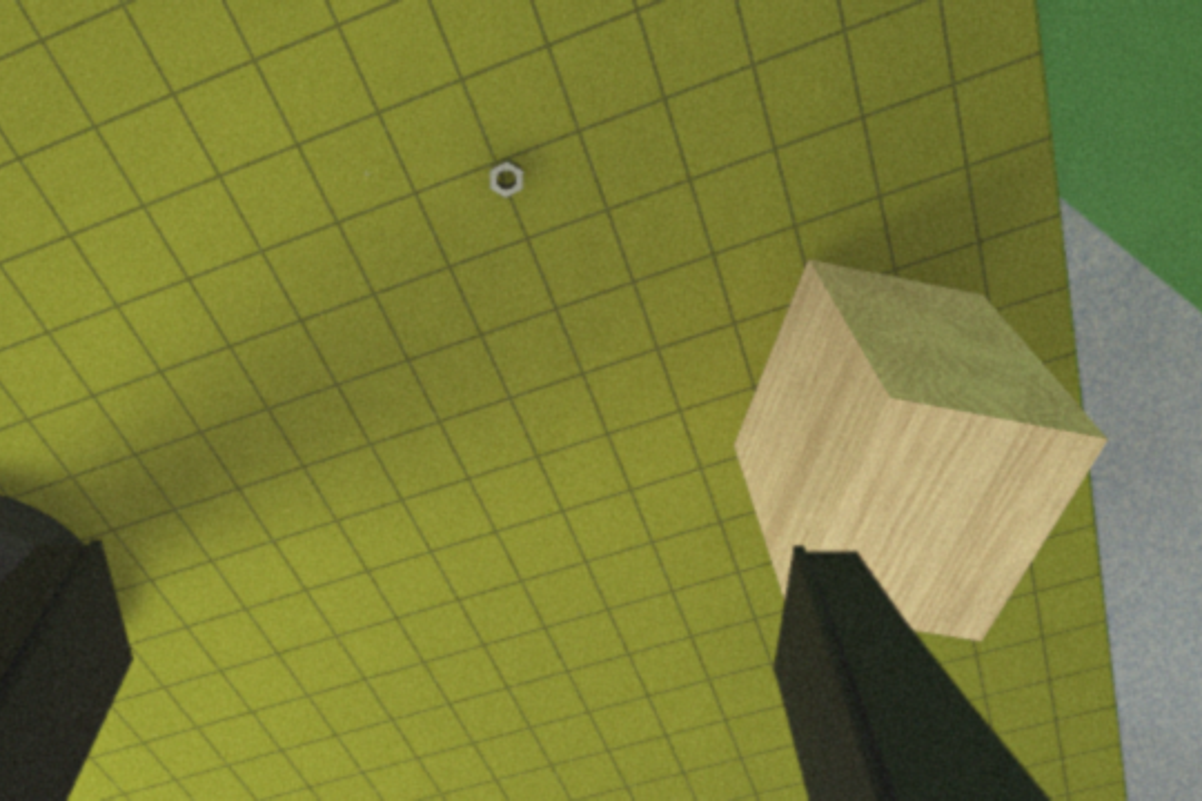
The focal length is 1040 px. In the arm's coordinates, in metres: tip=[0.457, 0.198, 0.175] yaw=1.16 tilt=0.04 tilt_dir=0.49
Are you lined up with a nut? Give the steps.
Nut: at (506, 188)
Where the gripper would land: (485, 75)
Gap right in the image ≈ 0.005 m
Gap up in the image ≈ -0.033 m
Image right, in the arm's axes = (cos(yaw), sin(yaw)) = (cos(1.16), sin(1.16)) = (0.399, 0.917)
Image up, in the arm's axes = (-sin(yaw), cos(yaw)) = (-0.917, 0.399)
Move = gap right · image right + gap up · image up = 0.005 · (0.399, 0.917) + (-0.033) · (-0.917, 0.399) = (0.032, -0.009) m
New position = tip + move = (0.457, 0.198) + (0.032, -0.009) = (0.489, 0.189) m
Length of the move = √(0.032² + (-0.009)²) = 0.033 m
Lined up (within 0.02 m)? 0.033 ≥ 0.02, so no
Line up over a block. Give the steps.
Block: at (911, 443)
Where the gripper would land: (485, 75)
Gap right in the image ≈ 0.111 m
Gap up in the image ≈ -0.074 m
Image right, in the arm's axes = (cos(yaw), sin(yaw)) = (cos(1.16), sin(1.16)) = (0.399, 0.917)
Image up, in the arm's axes = (-sin(yaw), cos(yaw)) = (-0.917, 0.399)
Move = gap right · image right + gap up · image up = 0.111 · (0.399, 0.917) + (-0.074) · (-0.917, 0.399) = (0.112, 0.072) m
New position = tip + move = (0.457, 0.198) + (0.112, 0.072) = (0.569, 0.270) m
Length of the move = √(0.112² + 0.072²) = 0.133 m
Lined up before moving (within 0.02 m)? 0.133 ≥ 0.02, so no
